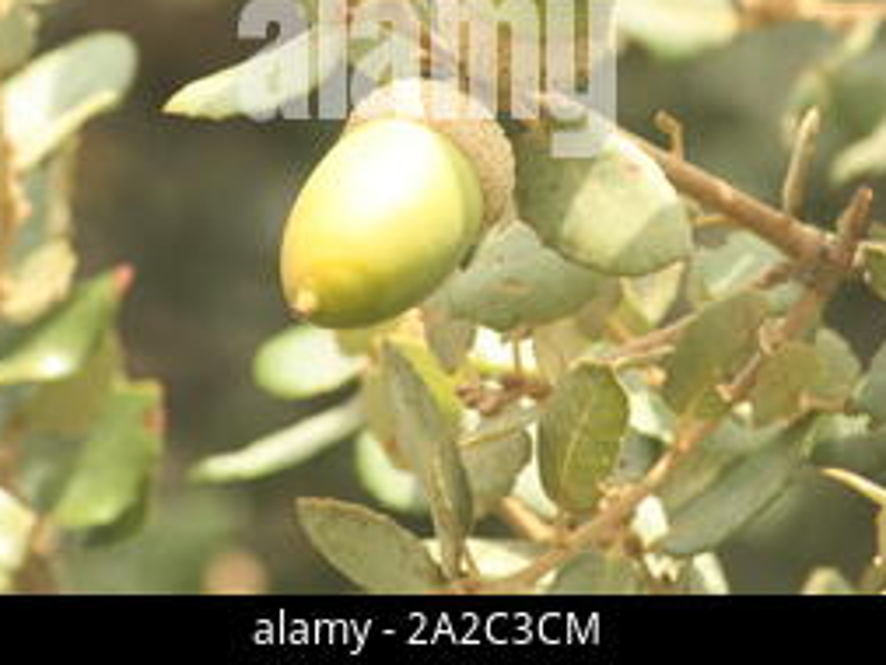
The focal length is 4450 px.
Prompt: Now determine: the acorn cap seen at (453,127) or the point at (8,1), which is farther from the camera?
Response: The point at (8,1)

Prompt: Now determine: the point at (684,432) or the green acorn seen at (393,204), which is farther from the camera?
Response: The point at (684,432)

Prompt: how far apart the green acorn seen at (393,204) and the point at (8,1)
No need to be exact.
Response: About 13 cm

Prompt: Find the distance between the point at (330,264) and the camera. No need to be exact.
Response: About 40 cm

Prompt: Quick one: depth of the point at (593,138)? No need to be exact.
Response: About 42 cm

Prompt: Distance from the point at (684,432) to the acorn cap seen at (453,127)? No need to be exact.
Response: About 7 cm

